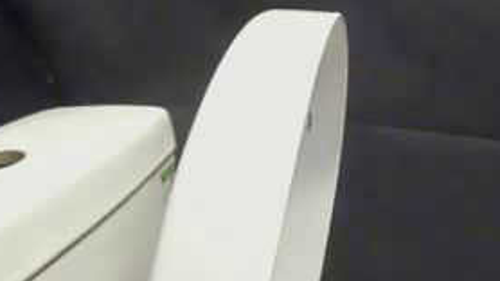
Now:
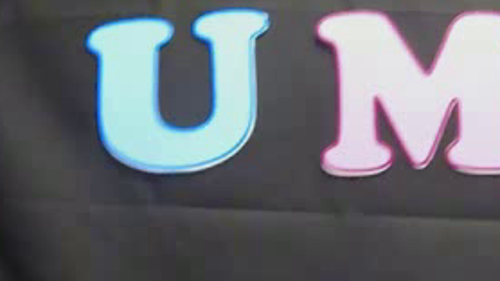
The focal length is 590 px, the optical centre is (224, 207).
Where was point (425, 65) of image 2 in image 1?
out of view
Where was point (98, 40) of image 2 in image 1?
out of view
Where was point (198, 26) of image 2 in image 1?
out of view
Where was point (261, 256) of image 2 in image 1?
out of view
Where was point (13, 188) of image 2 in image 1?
out of view
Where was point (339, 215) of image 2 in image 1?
out of view
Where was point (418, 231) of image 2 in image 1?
out of view
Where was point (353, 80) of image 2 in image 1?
out of view
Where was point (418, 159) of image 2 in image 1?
out of view
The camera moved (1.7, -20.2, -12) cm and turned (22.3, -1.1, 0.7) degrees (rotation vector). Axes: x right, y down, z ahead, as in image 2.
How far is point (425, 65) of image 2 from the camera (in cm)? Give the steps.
Same point in image 1: out of view, so can't triangulate
Estimated depth ≈ 91.8 cm
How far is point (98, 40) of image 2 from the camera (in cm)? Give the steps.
Same point in image 1: out of view, so can't triangulate
Estimated depth ≈ 104.9 cm
